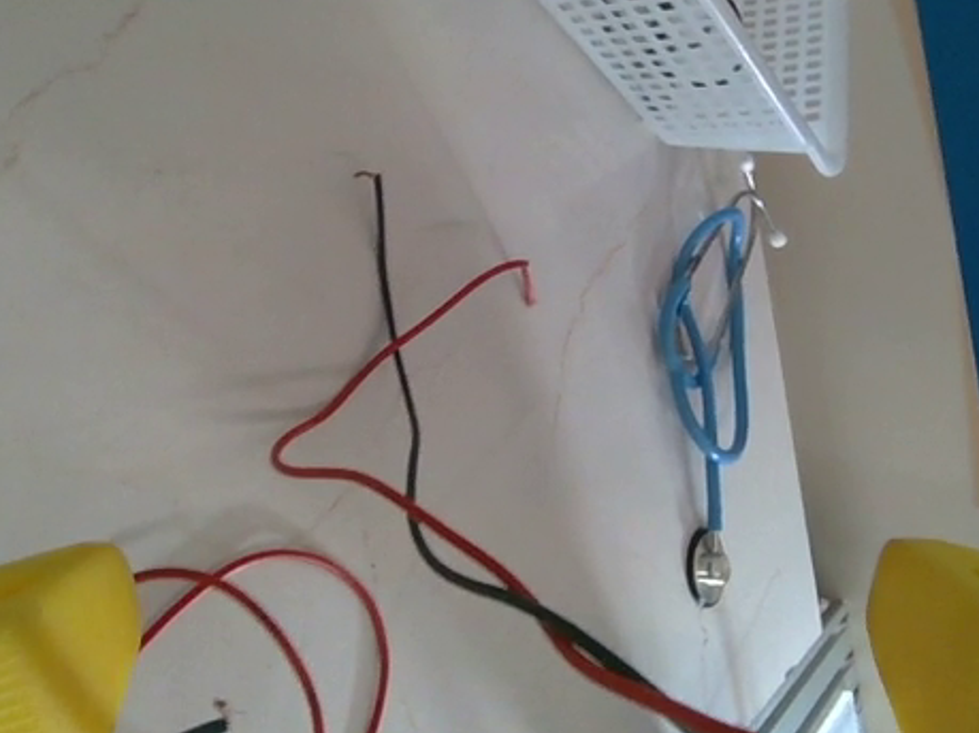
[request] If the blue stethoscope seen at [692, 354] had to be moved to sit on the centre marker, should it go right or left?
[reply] left
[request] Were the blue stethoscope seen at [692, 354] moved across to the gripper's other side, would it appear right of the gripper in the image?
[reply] no
